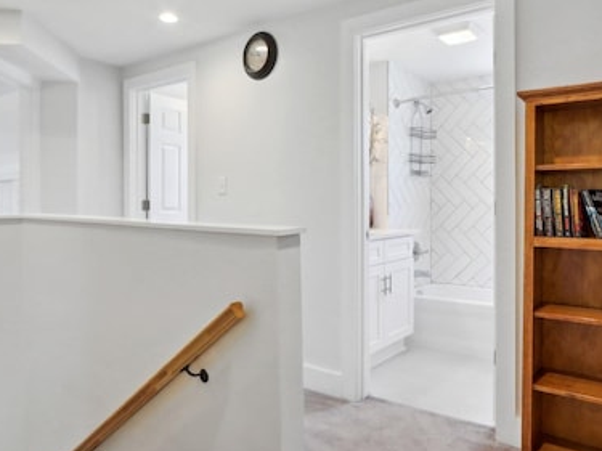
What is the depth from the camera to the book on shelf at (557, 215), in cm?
205.5
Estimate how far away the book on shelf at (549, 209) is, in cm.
206.8
